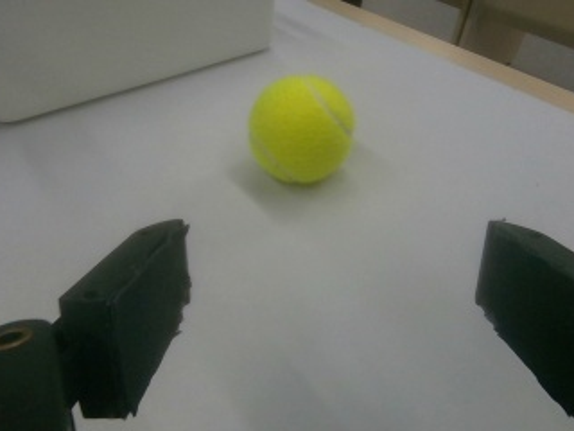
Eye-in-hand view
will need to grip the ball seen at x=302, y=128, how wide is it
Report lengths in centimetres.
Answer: Approximately 6.2 cm.
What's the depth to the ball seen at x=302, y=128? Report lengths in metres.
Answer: Depth: 0.218 m.
